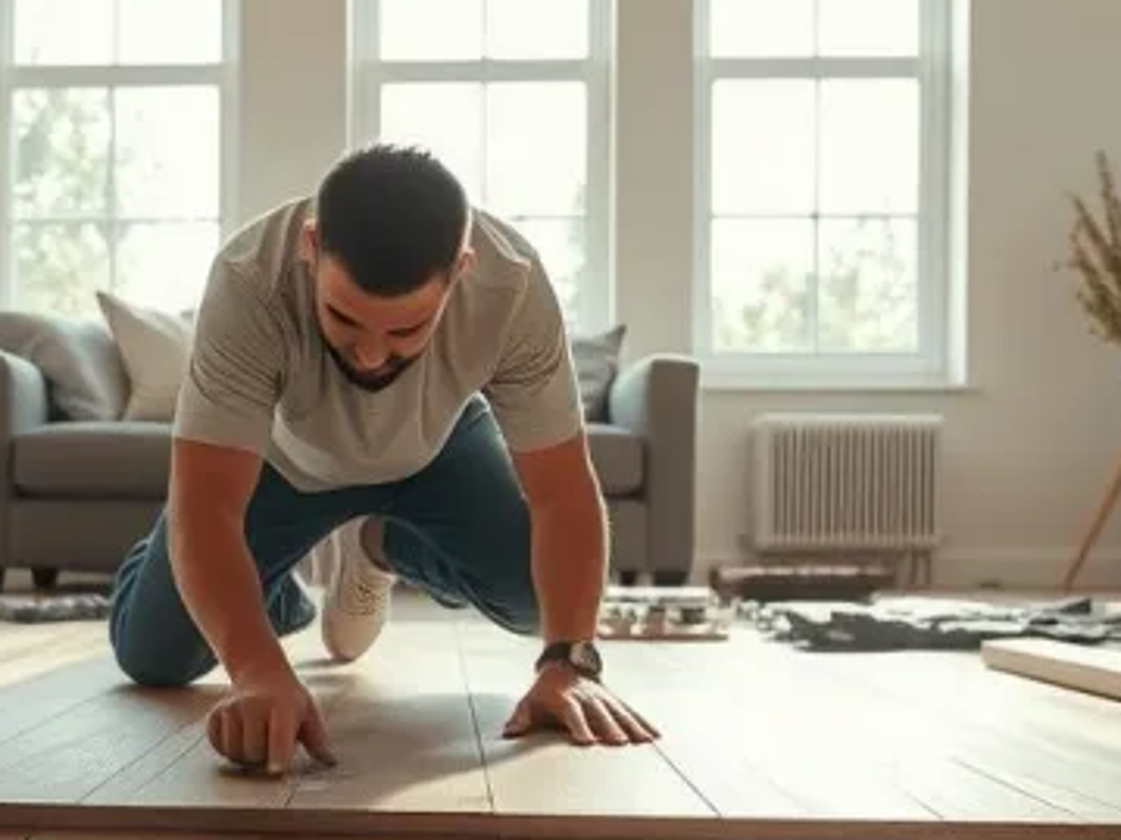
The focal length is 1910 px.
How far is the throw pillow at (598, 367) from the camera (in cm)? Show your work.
Opposite edges: (612, 324), (595, 423)
Actual span ≈ 33.0 cm
Span in the image = sqrt((612 - 595)^2 + (423 - 324)^2) = 100 px
Depth = focal length * actual span / span in the image = 1910 * 33.0 / 100 = 630.3 cm
